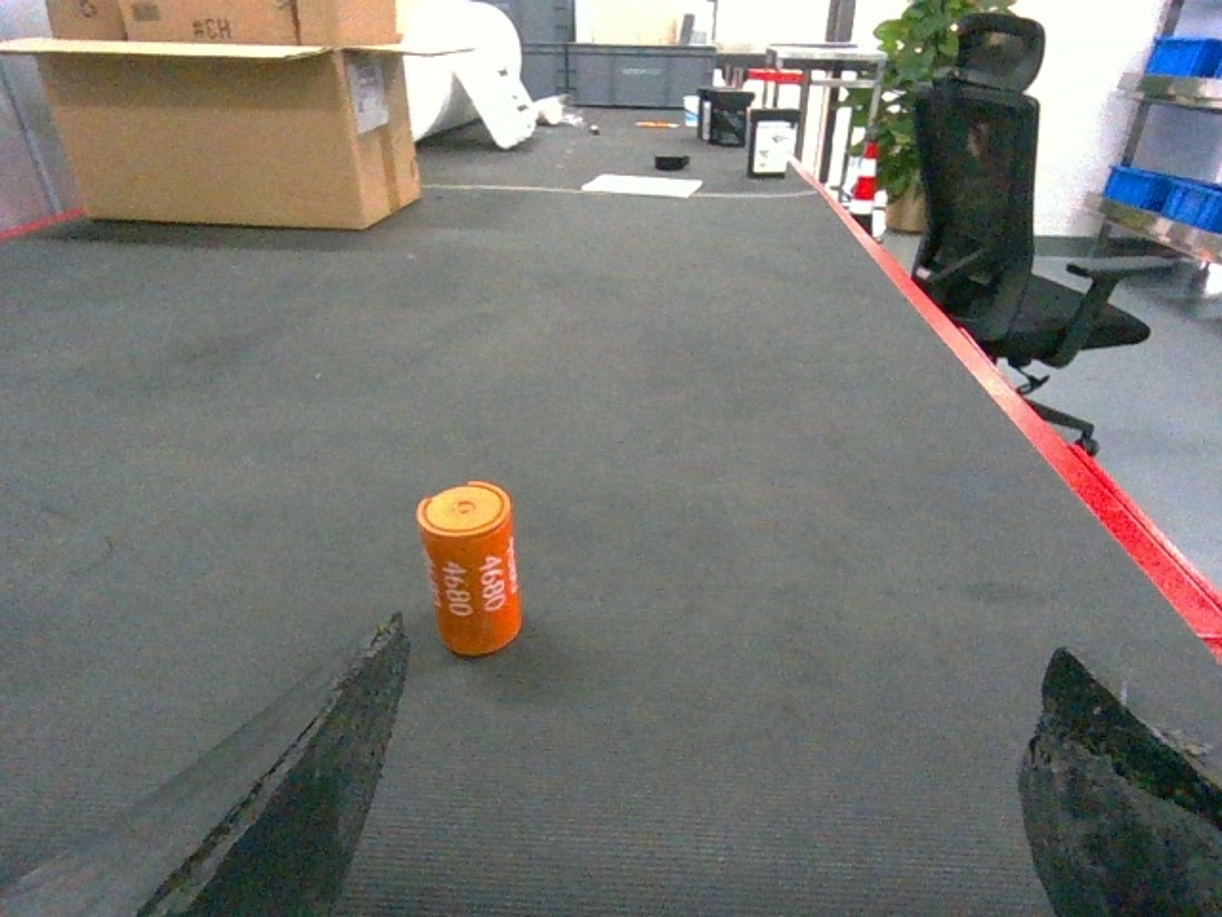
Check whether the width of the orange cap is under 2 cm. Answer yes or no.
No
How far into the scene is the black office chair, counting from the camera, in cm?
176.8 cm
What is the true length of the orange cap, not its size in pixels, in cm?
8.9 cm
